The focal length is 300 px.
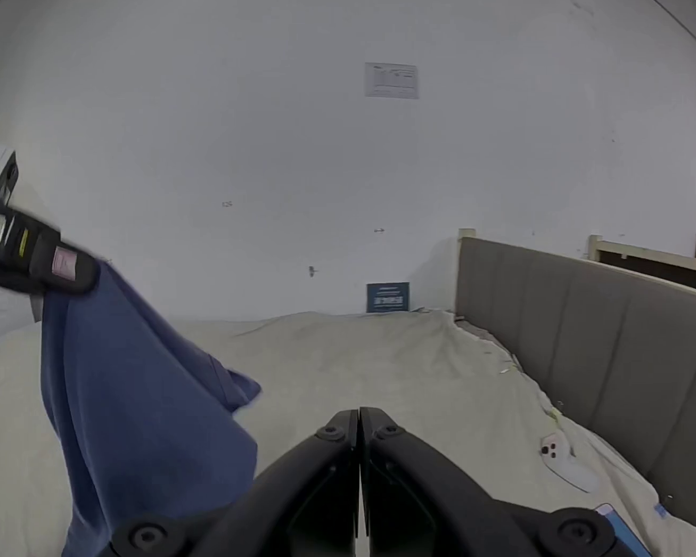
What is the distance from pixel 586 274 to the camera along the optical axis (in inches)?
18.15

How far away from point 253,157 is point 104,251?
2.779ft

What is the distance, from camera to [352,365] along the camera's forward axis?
76.4 cm

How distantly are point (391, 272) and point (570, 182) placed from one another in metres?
1.023

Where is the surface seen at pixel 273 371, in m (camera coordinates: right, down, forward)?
(-0.192, 0.238, 0.744)

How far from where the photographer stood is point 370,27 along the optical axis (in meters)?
1.001

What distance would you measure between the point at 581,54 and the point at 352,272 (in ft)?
5.782

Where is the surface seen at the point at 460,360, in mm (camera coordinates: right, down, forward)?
(291, 215, 733)

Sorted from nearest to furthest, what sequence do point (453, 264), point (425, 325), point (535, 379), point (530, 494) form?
1. point (530, 494)
2. point (535, 379)
3. point (425, 325)
4. point (453, 264)

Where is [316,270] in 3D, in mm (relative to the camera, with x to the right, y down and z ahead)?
(-128, -33, 1206)

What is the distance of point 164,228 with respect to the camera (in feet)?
3.713

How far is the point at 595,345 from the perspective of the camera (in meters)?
0.418

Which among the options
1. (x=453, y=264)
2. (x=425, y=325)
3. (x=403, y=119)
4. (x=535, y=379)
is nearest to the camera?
(x=535, y=379)

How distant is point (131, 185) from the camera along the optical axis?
1.082 metres

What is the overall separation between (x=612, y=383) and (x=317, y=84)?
1314 mm

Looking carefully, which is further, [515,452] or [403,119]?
[403,119]

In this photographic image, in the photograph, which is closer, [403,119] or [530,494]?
[530,494]

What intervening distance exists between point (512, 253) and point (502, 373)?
32.5cm

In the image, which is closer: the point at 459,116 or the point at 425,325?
the point at 425,325

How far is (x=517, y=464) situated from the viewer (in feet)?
1.244

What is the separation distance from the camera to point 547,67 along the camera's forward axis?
1046 millimetres

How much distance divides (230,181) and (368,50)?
2.583 ft

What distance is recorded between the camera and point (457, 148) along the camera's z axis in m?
1.134
